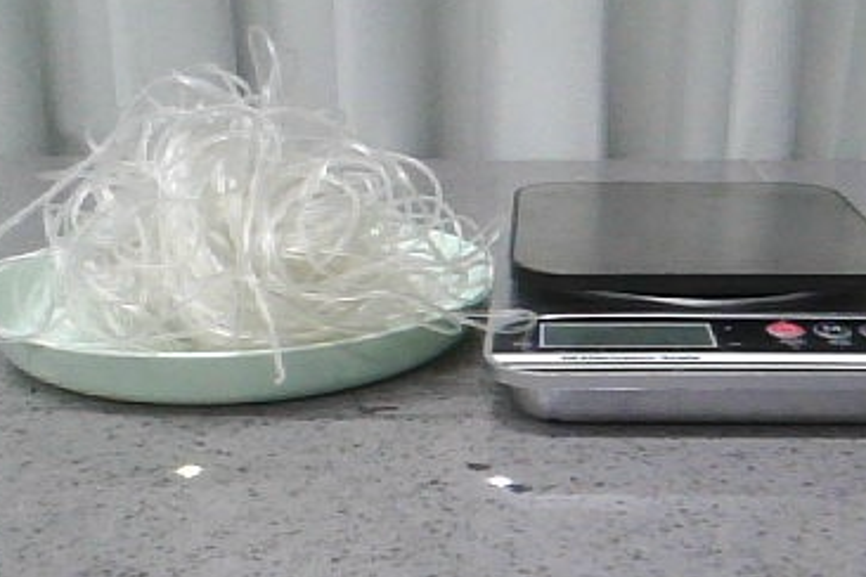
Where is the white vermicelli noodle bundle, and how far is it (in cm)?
(325, 228), 34.9 cm
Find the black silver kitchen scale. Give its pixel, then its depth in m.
(746, 301), 0.385 m
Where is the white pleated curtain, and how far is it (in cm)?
(543, 39), 74.3 cm
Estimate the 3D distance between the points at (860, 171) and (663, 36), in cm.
16.7
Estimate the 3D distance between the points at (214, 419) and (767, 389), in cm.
16.7
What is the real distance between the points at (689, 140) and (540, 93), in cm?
12.7
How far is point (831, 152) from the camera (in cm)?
80.6
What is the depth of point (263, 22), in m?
0.797
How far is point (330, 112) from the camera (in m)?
0.805
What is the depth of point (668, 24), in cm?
81.1
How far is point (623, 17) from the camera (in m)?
0.799
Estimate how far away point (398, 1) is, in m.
0.738
